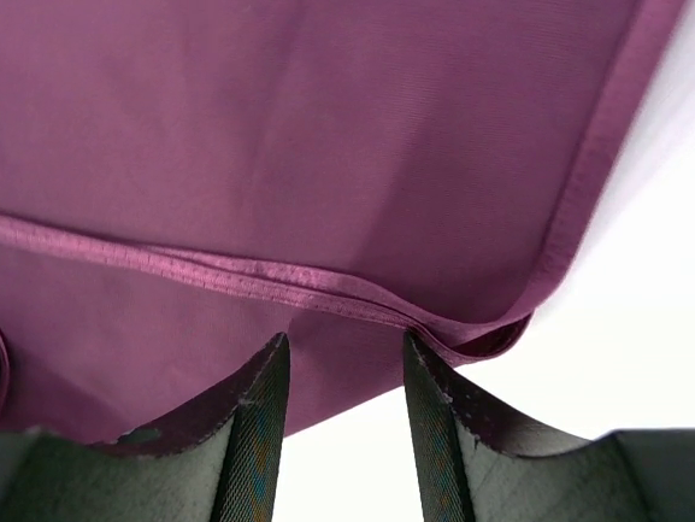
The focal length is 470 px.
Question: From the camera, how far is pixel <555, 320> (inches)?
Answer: ~5.6 in

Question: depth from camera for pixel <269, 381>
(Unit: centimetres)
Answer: ~10.7 cm

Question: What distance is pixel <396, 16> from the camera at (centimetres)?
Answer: ~10.5 cm

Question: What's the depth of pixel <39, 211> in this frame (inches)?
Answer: ~5.6 in

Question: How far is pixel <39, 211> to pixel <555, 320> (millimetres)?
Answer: ~160 mm

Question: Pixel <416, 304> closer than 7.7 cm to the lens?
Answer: no

